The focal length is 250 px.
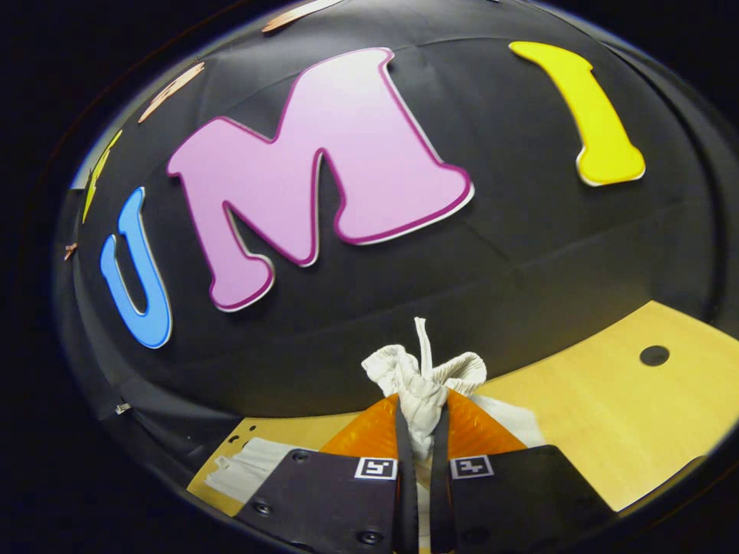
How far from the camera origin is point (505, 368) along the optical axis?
1.010 feet

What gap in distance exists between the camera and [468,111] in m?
0.182

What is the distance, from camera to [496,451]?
0.058m

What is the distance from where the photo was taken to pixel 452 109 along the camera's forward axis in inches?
7.21

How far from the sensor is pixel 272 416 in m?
0.454

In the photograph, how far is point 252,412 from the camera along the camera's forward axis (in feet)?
1.534

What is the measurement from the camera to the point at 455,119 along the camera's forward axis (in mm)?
188
